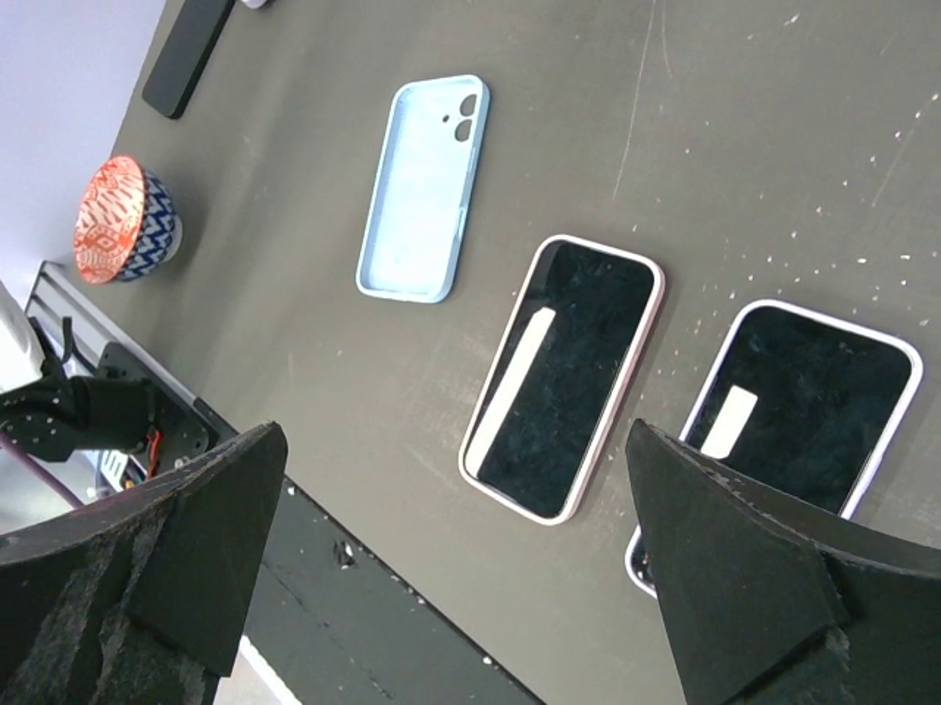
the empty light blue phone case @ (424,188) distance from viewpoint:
391 millimetres
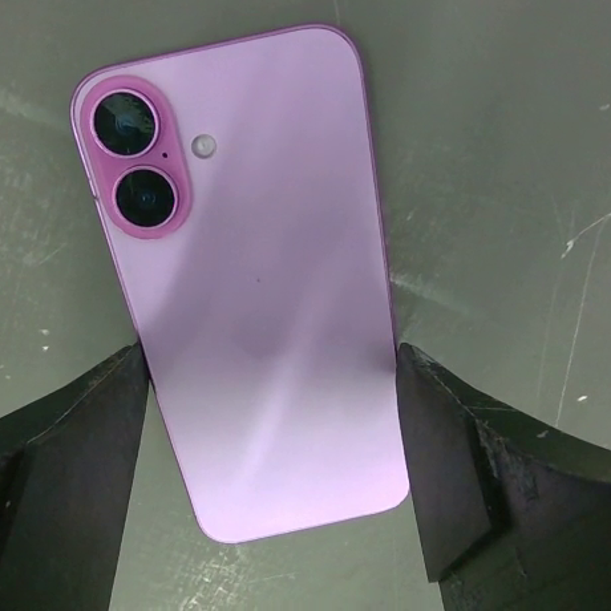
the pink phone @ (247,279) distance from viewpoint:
138 millimetres
